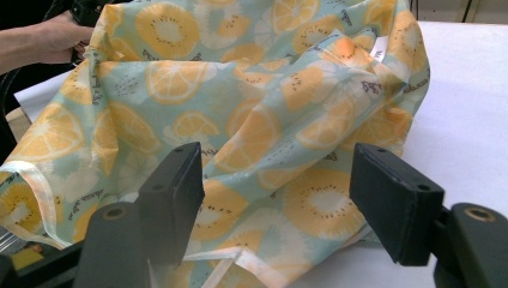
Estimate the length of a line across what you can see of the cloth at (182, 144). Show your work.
True span ~ 24.6 cm
Edges: (18, 144), (403, 144)
Span in the image = 403 - 18 = 385 px
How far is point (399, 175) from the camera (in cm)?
7.4
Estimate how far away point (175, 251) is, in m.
0.073
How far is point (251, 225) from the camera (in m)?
0.145
